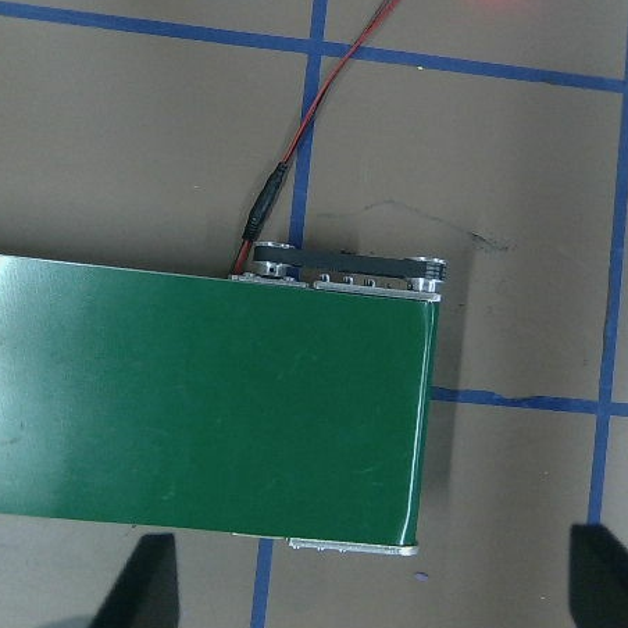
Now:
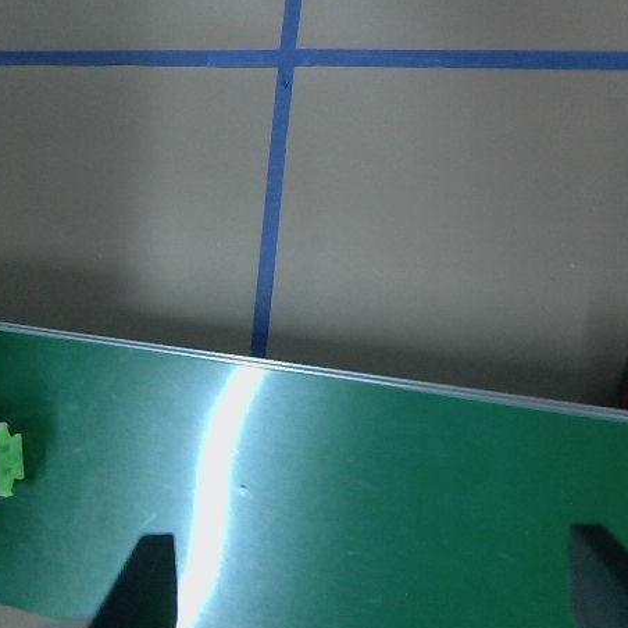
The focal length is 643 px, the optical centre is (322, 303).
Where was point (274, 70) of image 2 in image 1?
out of view
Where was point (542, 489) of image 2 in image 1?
[148, 335]
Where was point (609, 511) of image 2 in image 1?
[194, 347]
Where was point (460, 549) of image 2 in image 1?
[89, 386]
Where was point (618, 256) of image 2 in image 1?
[228, 180]
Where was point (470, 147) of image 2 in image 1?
[119, 92]
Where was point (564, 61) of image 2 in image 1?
[190, 33]
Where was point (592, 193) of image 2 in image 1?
[210, 133]
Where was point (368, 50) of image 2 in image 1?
[37, 6]
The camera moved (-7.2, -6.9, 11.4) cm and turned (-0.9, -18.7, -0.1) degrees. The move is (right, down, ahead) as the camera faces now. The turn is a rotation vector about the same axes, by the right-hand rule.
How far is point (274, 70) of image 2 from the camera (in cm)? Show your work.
Same point in image 1: out of view, so can't triangulate
Depth ≈ 38.0 cm
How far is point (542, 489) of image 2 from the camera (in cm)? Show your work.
Same point in image 1: (148, 335)
Lens distortion: small
Without the rotation = (148, 335) rotated by (0.9, 18.7, 0.1) degrees = (362, 324)
Disparity in x = 362 - 542 = -180 px
Pixels from centre = 362 - 322 = 40 px
Depth = (focal length · move right - pixels from centre · move ahead) / disparity = (643 · (-7.2) - 40 · 11.4) / (-180) = (-4629.6 - 456) / (-180) = -5085.6 / (-180) = 28.3 cm
